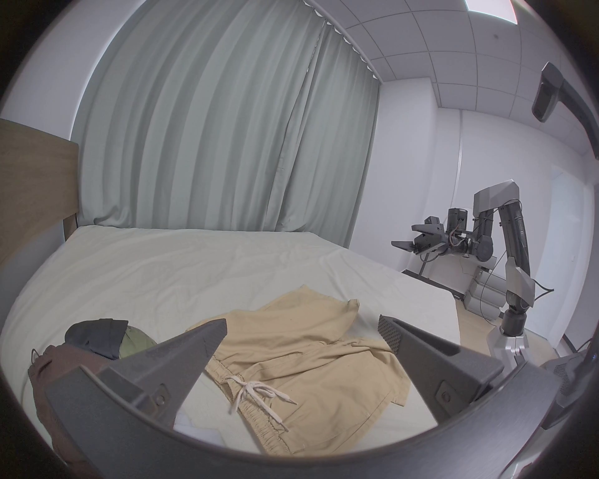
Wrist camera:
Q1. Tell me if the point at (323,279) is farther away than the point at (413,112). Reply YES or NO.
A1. NO

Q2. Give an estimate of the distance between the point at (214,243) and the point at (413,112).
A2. 281.1 cm

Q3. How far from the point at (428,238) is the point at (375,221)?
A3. 188.7 cm

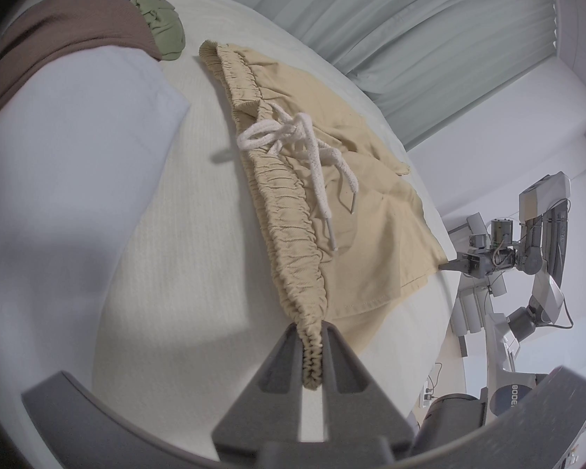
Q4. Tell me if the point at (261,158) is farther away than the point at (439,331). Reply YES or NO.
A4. NO

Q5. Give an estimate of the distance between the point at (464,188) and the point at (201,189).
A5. 241.3 cm

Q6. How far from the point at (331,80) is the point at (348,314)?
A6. 69.7 cm

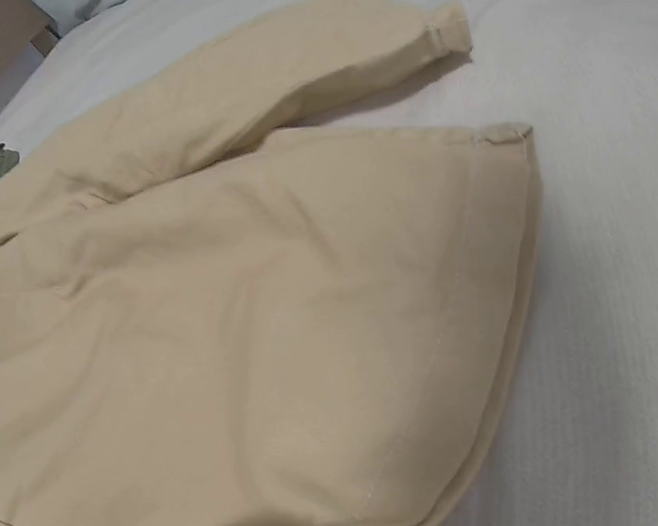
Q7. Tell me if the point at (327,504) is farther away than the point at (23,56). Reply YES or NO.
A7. NO

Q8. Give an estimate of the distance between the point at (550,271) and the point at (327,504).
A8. 10.7 cm

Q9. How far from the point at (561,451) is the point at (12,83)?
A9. 148.3 cm

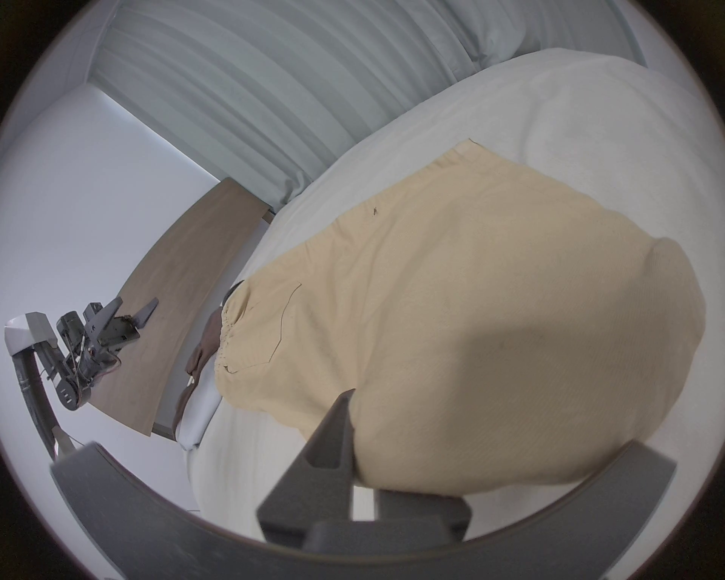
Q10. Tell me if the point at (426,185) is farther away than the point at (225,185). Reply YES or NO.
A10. NO

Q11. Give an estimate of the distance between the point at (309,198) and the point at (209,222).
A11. 71.2 cm

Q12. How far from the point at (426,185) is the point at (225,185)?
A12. 145.5 cm

